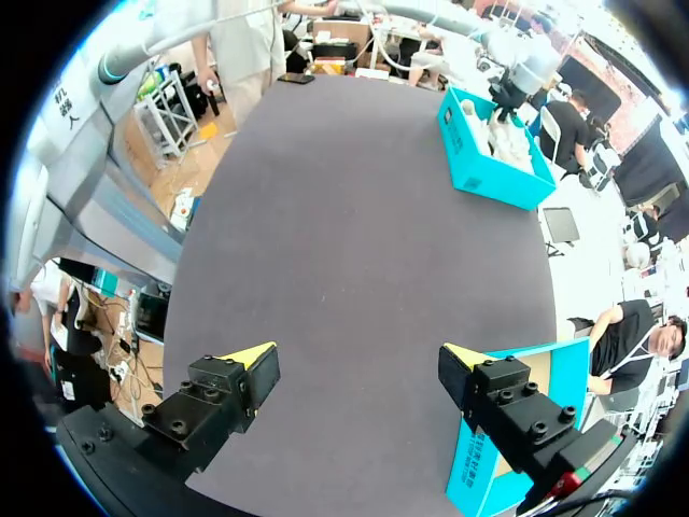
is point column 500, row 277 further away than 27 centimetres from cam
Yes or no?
Yes.
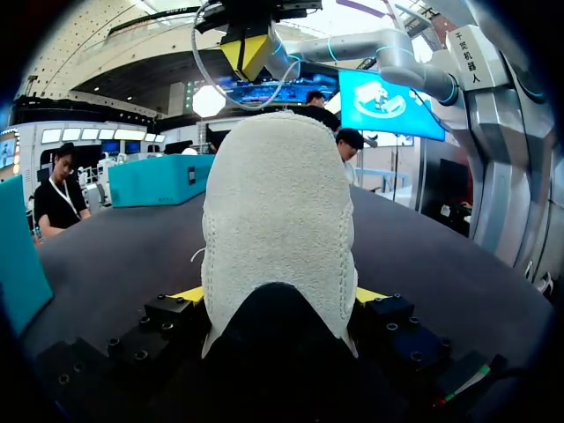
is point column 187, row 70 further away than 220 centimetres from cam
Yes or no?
Yes.
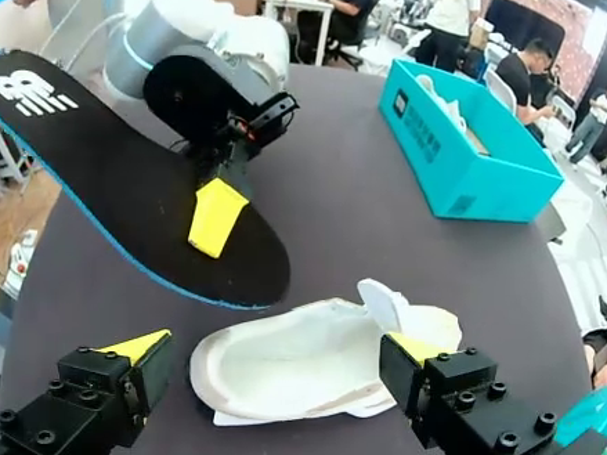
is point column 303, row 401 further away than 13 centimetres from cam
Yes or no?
Yes.
